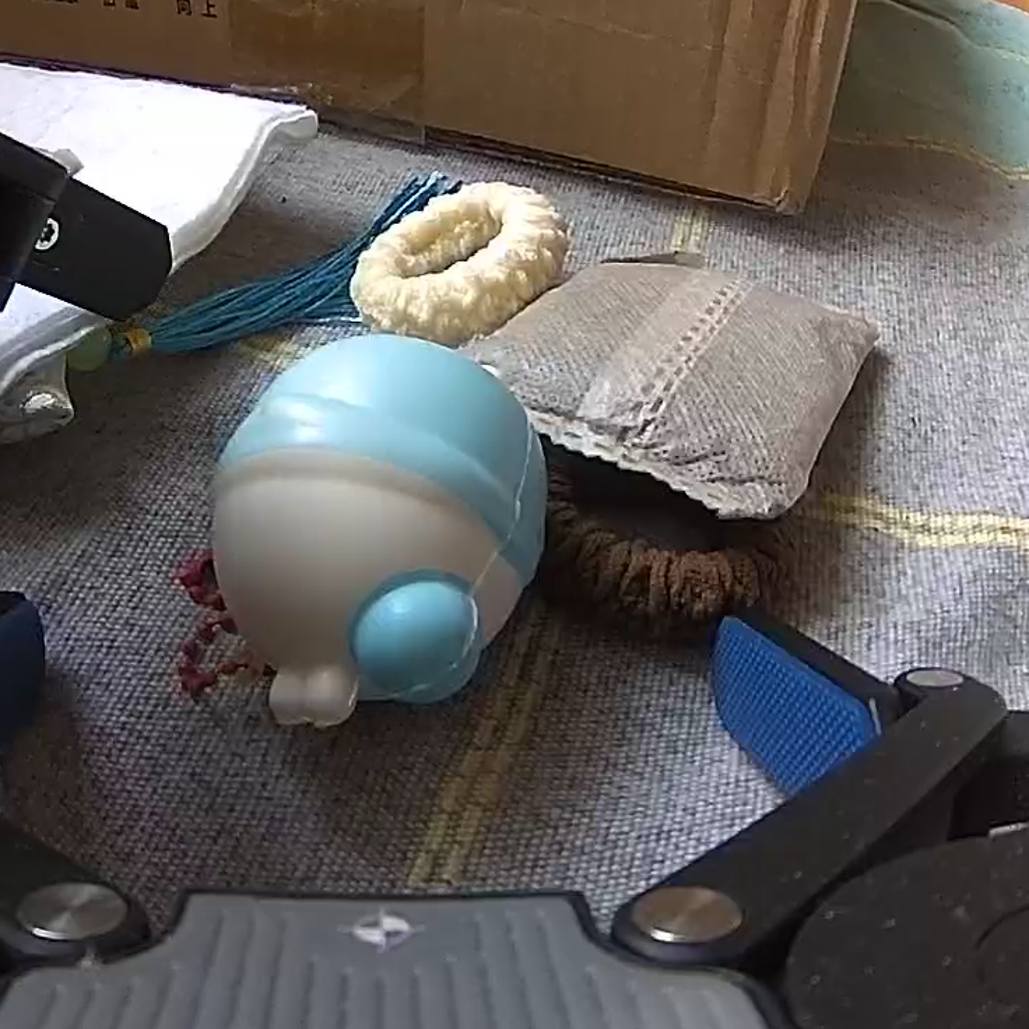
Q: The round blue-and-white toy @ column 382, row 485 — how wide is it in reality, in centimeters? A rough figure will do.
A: 4 centimeters
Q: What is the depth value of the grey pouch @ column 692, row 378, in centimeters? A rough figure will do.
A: 16 centimeters
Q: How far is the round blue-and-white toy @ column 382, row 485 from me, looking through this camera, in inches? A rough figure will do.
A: 5 inches
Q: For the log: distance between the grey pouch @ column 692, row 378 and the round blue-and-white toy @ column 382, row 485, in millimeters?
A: 62 millimeters
